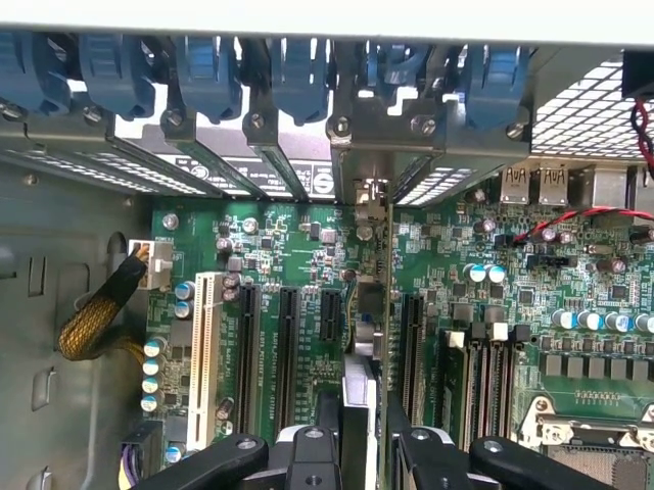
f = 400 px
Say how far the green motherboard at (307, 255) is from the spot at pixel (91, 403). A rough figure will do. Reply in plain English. About 12 centimetres apart.
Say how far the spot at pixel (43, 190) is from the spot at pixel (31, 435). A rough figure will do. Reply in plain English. About 9 centimetres apart.
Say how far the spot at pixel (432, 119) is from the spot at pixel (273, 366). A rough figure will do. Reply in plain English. About 15 centimetres apart.
